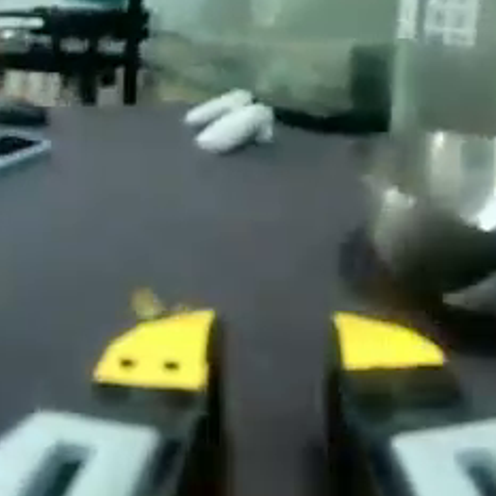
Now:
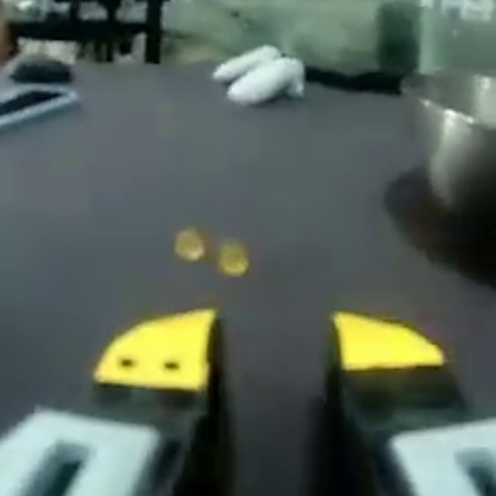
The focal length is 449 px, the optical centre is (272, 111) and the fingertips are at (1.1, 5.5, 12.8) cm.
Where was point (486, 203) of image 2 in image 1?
[429, 272]
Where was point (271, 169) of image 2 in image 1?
[232, 224]
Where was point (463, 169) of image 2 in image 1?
[404, 243]
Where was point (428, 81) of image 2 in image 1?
[380, 145]
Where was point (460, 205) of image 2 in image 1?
[405, 274]
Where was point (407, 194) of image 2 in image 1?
[359, 259]
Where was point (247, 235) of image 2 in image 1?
[210, 289]
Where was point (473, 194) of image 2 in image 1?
[417, 264]
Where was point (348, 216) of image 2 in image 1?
[309, 269]
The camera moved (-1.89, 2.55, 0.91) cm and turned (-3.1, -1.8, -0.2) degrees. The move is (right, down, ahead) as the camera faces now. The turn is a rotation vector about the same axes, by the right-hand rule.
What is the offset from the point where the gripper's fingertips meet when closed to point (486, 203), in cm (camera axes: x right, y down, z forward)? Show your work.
Same point in image 1: (429, 272)
Lens distortion: too large to triangulate
Estimated depth ≈ 21.0 cm
Right of the camera ≈ 11.0 cm
Down from the camera ≈ 4.8 cm
From the fingertips = (right, down, depth) - fingertips = (11.0, 4.8, 21.0) - (1.1, 5.5, 12.8) = (9.9, -0.7, 8.2) cm
Is that point where the fingertips would close? no
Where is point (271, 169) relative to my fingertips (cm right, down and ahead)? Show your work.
Same point in image 1: (232, 224)
Lens distortion: too large to triangulate
Estimated depth ≈ 35.5 cm
Right of the camera = (x - centre x) × depth / focal length = (271 - 272) × 35.5 / 449 = -0.1 cm
Down from the camera = (y - centre y) × depth / focal length = (169 - 111) × 35.5 / 449 = 4.6 cm
From the fingertips = (right, down, depth) - fingertips = (-0.1, 4.6, 35.5) - (1.1, 5.5, 12.8) = (-1.2, -0.9, 22.7) cm
Is that point where the fingertips would close? no
